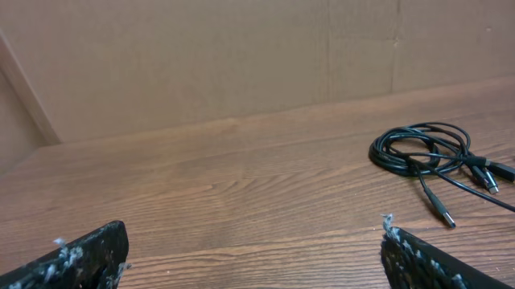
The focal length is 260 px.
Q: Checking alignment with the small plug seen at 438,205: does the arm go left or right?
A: Right
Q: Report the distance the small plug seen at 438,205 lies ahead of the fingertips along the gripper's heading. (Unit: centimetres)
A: ~16.0 cm
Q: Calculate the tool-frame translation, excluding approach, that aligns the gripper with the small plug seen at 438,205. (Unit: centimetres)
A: Right by 20.2 cm, down by 11.6 cm
